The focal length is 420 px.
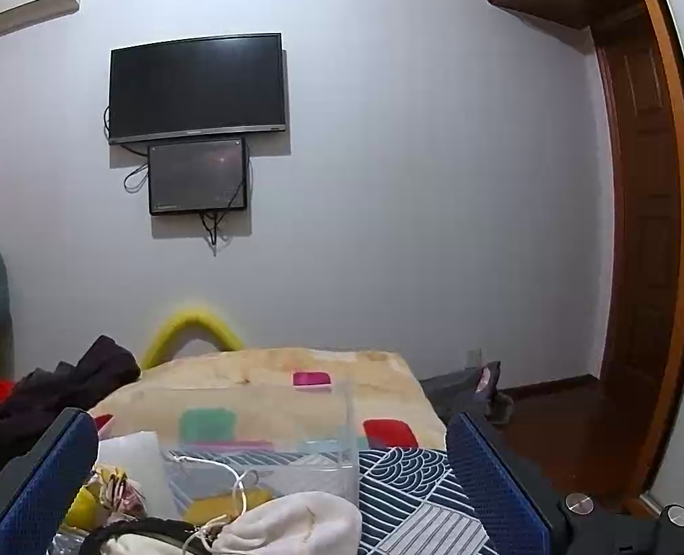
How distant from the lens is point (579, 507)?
0.228 ft

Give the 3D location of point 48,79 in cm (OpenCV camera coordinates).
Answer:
(-125.7, -92.9, 136.5)

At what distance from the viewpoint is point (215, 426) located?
2.124ft

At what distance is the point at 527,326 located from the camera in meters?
1.956

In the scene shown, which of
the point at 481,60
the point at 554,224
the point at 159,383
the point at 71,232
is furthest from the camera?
the point at 554,224

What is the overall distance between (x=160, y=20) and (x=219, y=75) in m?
0.429

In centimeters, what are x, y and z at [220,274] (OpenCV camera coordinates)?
(-49.2, -1.4, 164.3)

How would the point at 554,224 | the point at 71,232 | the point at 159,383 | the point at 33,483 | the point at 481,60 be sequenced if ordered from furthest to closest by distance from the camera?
the point at 554,224
the point at 481,60
the point at 71,232
the point at 159,383
the point at 33,483

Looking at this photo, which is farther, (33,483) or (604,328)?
(604,328)

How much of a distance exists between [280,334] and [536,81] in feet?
5.811

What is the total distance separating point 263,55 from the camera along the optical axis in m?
1.488

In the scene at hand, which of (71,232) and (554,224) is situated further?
(554,224)

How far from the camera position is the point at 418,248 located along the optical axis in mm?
1784

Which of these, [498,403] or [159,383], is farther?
[498,403]

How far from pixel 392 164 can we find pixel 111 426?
4.759 ft

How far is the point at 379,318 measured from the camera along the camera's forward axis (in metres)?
1.797

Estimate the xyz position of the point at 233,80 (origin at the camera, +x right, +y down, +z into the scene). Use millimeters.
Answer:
(-401, -788, 1481)

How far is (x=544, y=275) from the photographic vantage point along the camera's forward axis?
6.337ft

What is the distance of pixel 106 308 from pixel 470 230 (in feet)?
5.347

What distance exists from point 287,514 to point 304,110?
1611 millimetres

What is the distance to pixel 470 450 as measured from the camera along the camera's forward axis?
10.6 cm

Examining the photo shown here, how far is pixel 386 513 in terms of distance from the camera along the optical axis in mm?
328

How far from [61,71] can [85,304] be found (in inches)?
42.52
